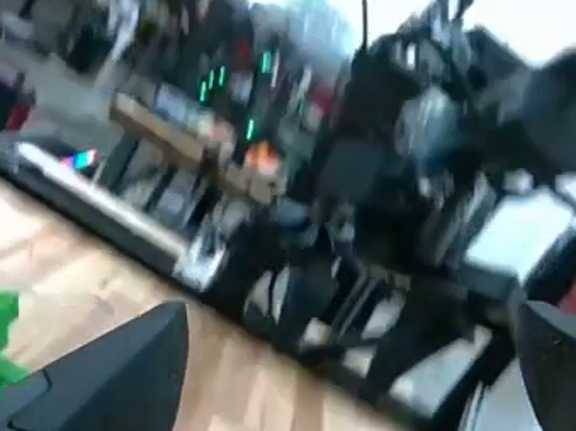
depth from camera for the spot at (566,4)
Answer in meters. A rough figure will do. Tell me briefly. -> About 3.3m from the camera.
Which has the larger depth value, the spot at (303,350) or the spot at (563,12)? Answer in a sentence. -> That's the spot at (563,12).
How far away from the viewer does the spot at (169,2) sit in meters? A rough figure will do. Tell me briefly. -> Approximately 5.1m.
